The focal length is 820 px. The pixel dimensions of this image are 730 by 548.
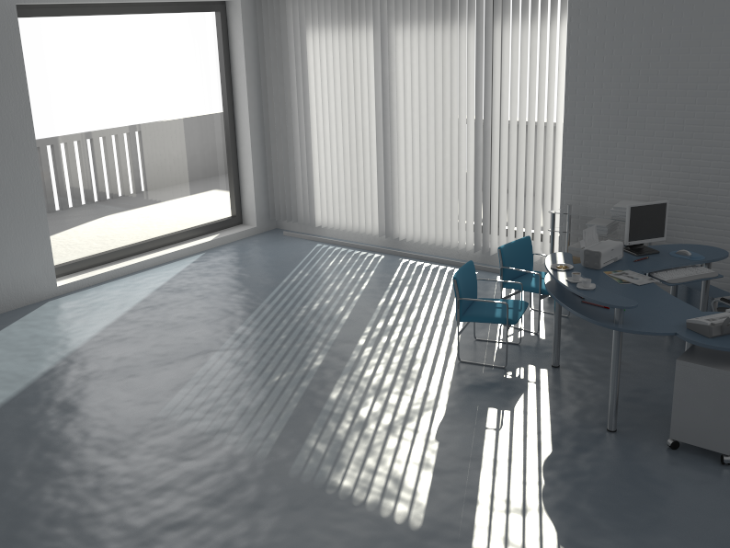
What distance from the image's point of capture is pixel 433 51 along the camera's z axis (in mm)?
8821

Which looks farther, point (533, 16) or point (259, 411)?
point (533, 16)

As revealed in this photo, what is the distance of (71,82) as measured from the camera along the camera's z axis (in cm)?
861

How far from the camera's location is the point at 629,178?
25.3 feet

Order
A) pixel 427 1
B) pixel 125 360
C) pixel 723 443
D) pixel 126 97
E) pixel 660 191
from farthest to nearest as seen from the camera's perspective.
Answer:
pixel 126 97, pixel 427 1, pixel 660 191, pixel 125 360, pixel 723 443

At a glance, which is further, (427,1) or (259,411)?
(427,1)

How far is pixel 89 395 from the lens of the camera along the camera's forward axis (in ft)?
20.2

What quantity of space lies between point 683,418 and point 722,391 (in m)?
0.32

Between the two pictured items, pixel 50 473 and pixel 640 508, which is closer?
pixel 640 508

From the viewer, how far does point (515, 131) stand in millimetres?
8455

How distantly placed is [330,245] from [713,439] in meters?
5.84

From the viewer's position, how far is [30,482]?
4999 mm

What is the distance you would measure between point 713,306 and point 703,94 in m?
2.22

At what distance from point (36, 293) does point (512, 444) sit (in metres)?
5.37

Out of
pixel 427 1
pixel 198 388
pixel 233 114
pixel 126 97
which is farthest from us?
pixel 233 114

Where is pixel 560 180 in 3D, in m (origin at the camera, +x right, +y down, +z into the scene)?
(1.96, -0.94, 8.32)

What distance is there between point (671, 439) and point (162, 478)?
10.5ft

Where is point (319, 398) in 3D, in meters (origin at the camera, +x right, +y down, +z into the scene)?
(-0.34, 0.92, 6.03)

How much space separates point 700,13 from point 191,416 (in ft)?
17.4

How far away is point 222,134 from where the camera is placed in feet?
34.2

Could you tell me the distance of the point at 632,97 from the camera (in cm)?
751

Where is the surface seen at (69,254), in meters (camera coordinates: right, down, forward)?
(-3.29, -0.22, 8.93)

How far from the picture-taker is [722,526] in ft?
14.6
